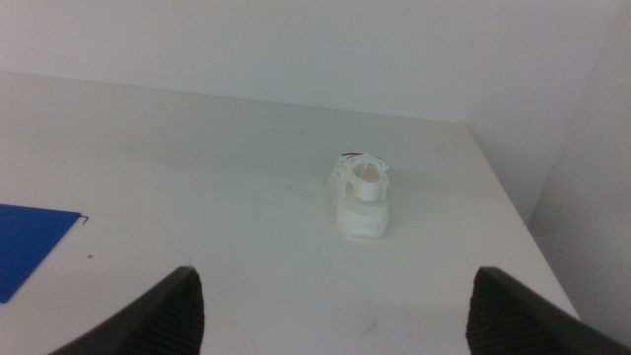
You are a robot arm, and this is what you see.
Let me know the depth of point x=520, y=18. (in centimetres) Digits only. 57.0
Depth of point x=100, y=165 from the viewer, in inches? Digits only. 18.0
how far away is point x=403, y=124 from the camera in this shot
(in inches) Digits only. 24.7
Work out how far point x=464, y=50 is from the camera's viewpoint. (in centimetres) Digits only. 59.3
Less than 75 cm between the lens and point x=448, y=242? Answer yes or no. yes
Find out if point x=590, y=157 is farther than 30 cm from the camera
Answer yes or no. yes
